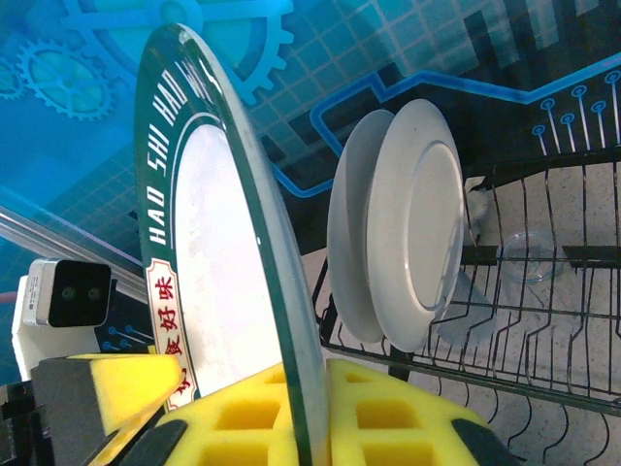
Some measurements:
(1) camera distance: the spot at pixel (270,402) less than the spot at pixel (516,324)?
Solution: Yes.
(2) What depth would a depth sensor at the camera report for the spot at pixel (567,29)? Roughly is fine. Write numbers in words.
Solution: Forty-four centimetres.
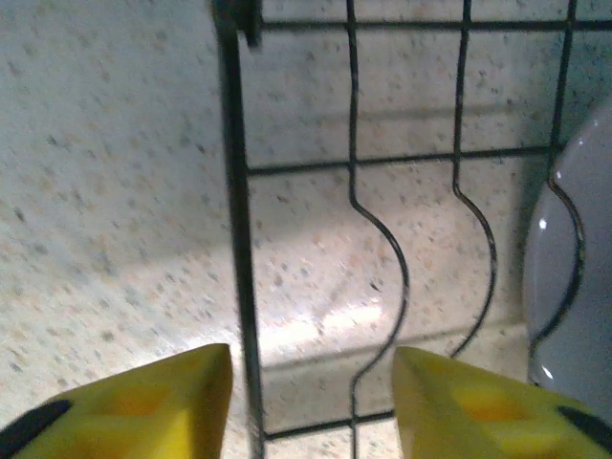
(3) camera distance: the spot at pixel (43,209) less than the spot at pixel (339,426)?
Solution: Yes.
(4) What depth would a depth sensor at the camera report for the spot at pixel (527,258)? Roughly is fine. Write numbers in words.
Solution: Fourteen centimetres.
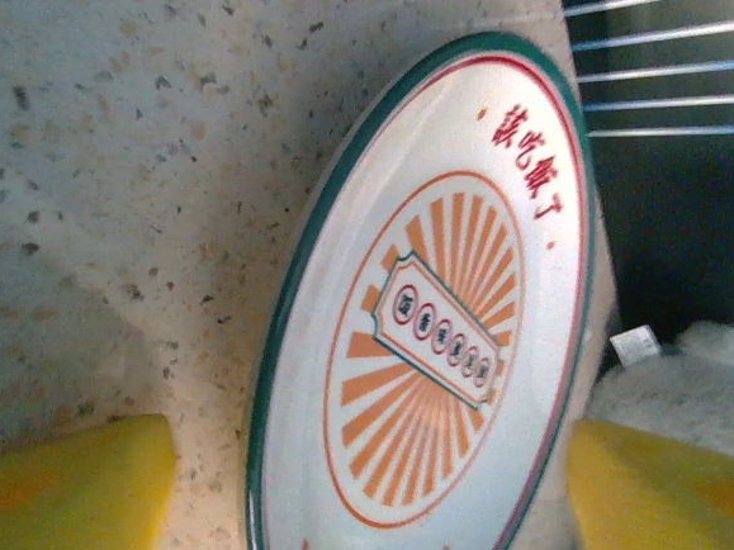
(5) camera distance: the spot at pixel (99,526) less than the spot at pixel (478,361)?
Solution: Yes.
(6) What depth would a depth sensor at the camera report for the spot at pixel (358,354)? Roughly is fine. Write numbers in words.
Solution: Fourteen centimetres.
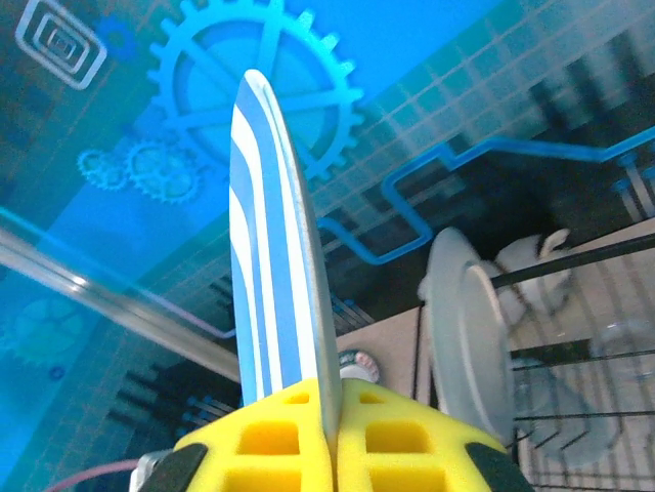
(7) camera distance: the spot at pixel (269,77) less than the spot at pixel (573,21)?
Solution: No.
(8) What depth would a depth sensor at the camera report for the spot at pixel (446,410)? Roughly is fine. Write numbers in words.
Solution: Twenty-five centimetres.
